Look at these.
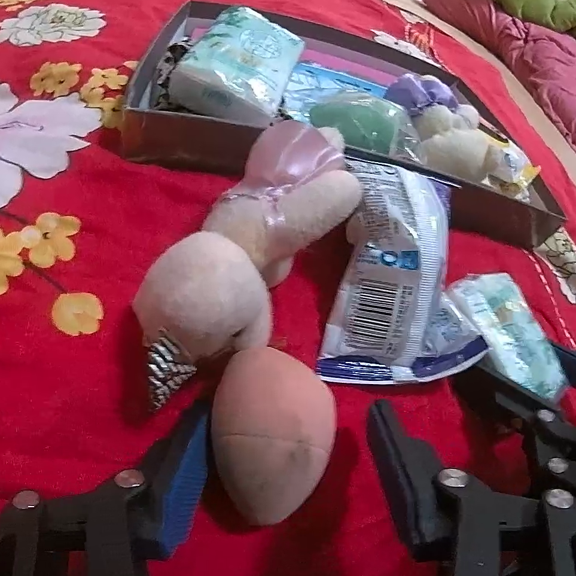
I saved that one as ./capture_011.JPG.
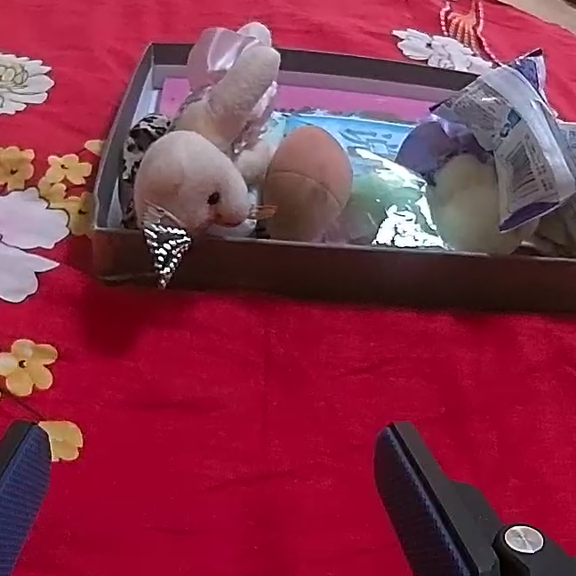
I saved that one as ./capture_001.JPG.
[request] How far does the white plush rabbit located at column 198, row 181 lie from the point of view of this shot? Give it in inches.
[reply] The z-distance from the camera to the white plush rabbit located at column 198, row 181 is 7.7 inches.
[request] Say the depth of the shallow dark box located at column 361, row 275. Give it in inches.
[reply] The scene depth at the shallow dark box located at column 361, row 275 is 9.3 inches.
